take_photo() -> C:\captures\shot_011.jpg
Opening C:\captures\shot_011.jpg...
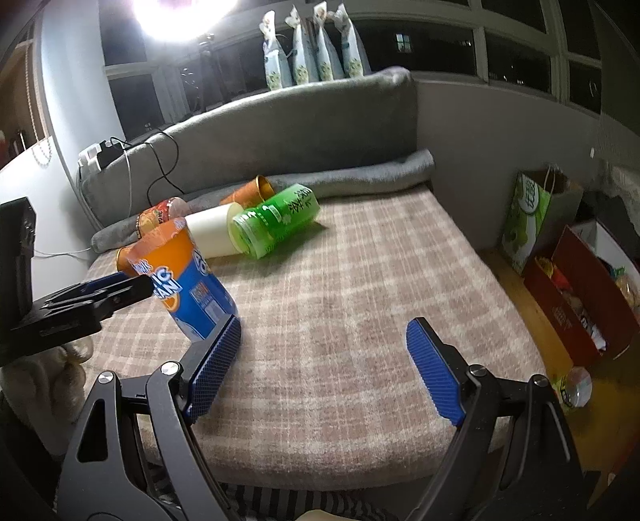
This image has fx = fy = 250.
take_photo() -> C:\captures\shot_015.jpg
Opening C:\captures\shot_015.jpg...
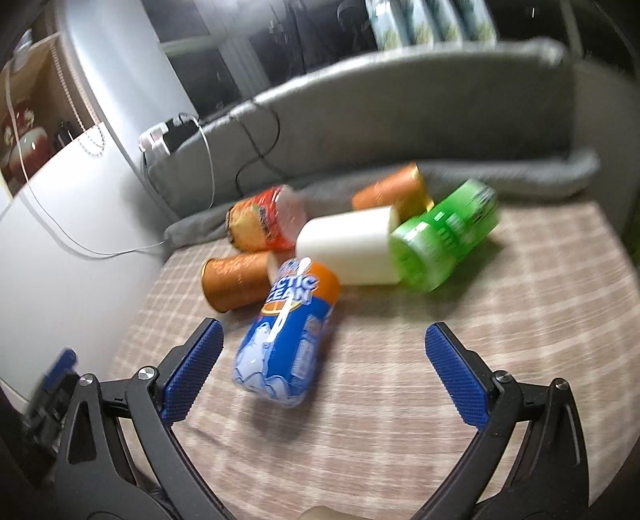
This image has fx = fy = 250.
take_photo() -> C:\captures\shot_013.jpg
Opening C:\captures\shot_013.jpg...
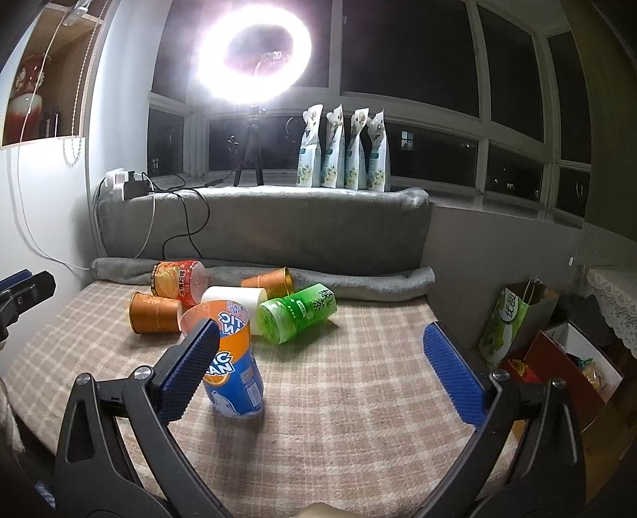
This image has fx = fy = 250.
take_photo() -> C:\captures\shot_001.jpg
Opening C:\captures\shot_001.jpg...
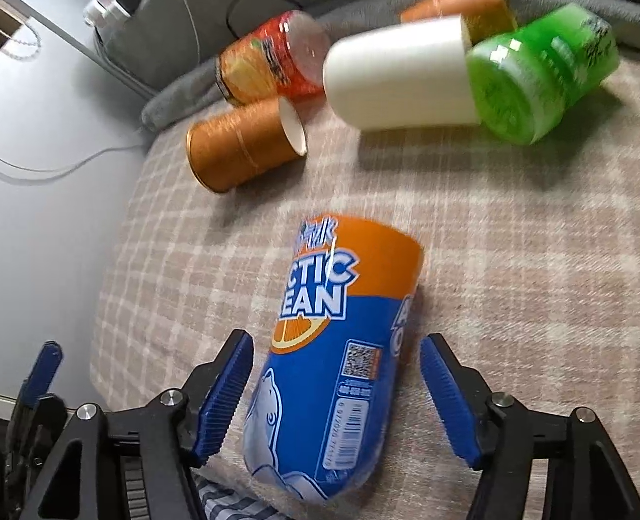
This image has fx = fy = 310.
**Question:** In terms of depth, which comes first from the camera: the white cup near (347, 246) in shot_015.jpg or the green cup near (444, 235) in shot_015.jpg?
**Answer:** The green cup

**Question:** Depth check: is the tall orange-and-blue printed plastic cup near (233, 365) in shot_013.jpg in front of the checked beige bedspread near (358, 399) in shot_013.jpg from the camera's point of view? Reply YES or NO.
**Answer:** YES

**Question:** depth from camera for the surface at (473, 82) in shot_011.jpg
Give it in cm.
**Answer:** About 84.6 cm

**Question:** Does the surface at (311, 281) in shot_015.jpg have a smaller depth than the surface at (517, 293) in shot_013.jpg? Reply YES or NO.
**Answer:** YES

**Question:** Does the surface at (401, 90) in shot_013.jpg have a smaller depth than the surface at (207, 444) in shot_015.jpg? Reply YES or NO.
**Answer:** NO

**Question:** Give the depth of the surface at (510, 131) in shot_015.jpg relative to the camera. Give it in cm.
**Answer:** About 23.4 cm

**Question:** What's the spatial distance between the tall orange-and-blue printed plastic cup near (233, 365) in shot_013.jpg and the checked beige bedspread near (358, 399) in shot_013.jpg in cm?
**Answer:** About 15.7 cm

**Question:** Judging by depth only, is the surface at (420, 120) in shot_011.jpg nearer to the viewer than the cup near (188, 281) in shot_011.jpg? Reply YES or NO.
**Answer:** NO

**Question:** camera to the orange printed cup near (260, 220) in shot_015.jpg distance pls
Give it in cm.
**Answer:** About 30.3 cm

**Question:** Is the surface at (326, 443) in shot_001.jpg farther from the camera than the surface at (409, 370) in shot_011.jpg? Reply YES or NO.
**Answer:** NO

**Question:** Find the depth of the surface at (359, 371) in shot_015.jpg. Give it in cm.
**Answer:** About 19.3 cm

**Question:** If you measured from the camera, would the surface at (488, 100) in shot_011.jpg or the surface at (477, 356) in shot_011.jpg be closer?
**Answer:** The surface at (477, 356) in shot_011.jpg

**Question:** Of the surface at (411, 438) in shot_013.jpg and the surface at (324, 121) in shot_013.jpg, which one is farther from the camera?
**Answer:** The surface at (324, 121) in shot_013.jpg

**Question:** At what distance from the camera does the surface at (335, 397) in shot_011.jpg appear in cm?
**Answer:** About 17.8 cm

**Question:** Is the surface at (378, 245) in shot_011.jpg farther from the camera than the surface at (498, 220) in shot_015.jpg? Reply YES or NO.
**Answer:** YES

